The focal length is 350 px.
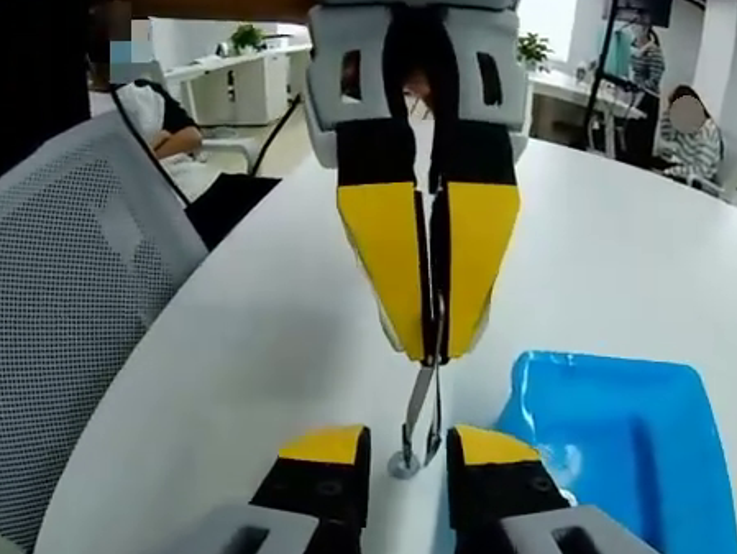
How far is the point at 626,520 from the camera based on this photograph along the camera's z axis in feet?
0.368

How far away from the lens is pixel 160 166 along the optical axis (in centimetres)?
25.8

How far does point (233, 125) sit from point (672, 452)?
378.4cm

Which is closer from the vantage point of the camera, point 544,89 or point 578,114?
point 544,89

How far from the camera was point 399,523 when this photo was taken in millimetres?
135

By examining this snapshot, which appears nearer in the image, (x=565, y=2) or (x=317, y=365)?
(x=317, y=365)

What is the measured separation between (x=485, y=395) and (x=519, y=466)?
11.8 centimetres

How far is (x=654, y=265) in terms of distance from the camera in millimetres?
286

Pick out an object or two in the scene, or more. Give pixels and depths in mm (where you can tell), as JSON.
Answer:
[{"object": "washer", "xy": [407, 461]}, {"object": "tabletop", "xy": [247, 395], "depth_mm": 189}]

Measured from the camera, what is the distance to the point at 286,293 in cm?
25.5

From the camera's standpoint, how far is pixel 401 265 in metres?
0.086

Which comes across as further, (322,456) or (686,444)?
(686,444)

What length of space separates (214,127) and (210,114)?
0.168 metres

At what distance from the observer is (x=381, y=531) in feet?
0.431

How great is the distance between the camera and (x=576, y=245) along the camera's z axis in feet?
1.014

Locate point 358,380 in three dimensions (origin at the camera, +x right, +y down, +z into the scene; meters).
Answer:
(-0.007, 0.061, 0.199)

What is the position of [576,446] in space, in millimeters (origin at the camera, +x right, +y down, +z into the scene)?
(115, 98, 154)

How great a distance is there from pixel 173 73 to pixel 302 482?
3287 mm
